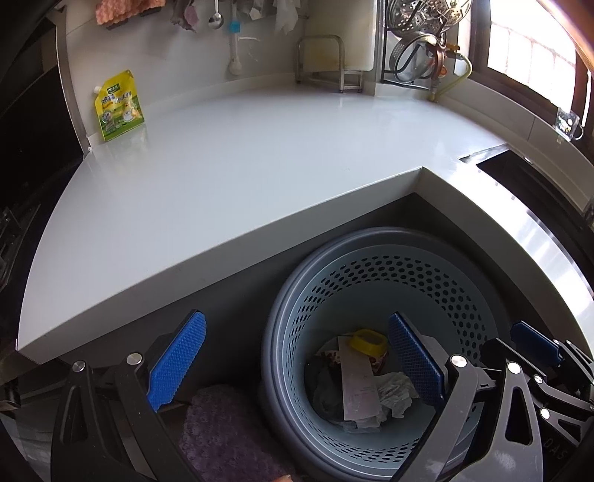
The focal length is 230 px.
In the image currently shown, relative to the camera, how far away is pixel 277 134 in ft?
0.885

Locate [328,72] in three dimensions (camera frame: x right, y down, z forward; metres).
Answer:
(0.085, -0.478, 0.478)

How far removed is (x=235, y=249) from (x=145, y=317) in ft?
0.318

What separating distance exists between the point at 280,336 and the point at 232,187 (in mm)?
134

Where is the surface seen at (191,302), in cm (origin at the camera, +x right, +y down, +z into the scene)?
(-8.9, 4.6, 17.3)

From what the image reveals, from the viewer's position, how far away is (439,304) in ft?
0.886

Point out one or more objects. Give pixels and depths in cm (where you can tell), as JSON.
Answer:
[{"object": "pot stand", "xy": [420, 45]}, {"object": "purple mat", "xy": [223, 434]}, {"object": "white counter", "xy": [241, 148], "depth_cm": 24.5}, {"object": "yellow-green spout pouch", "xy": [119, 106]}, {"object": "metal rack", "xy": [327, 63], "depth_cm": 46.0}, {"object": "round grey-blue perforated bin", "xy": [371, 267], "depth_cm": 27.8}]

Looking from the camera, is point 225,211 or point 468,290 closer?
point 225,211

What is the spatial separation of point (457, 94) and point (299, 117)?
0.635 m

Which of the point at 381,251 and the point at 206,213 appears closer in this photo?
the point at 206,213

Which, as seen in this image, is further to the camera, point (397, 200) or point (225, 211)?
point (397, 200)

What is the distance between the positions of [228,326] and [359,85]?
25.05 inches

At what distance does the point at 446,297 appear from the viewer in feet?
0.835

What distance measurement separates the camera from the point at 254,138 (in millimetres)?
264

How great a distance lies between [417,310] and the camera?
0.990 feet

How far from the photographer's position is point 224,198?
0.179m

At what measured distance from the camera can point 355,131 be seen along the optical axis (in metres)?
0.281

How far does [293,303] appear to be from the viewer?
20.0 cm
